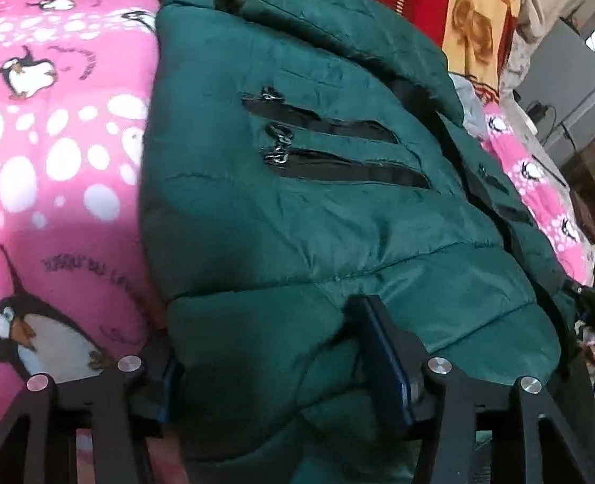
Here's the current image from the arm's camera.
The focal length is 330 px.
**Seen from the camera, which is farther off, the spot at pixel x=250, y=481 or the spot at pixel x=397, y=83?**
The spot at pixel x=397, y=83

**Check whether the spot at pixel x=343, y=132 lies at a greater depth than the spot at pixel x=142, y=410.**
Yes

**How far does the spot at pixel x=81, y=146 lie from the point of view of this shot? Round it.**
About 0.11 metres

**How far away does the spot at pixel x=129, y=84 sit from the point where this was shot? Round it.**
About 0.14 metres

**please estimate depth for the spot at pixel x=208, y=358
Round it.**
About 0.08 metres

**How far apart, point to point, are the spot at pixel x=343, y=132 and the spot at pixel x=81, y=146? Round it.**
About 0.13 metres

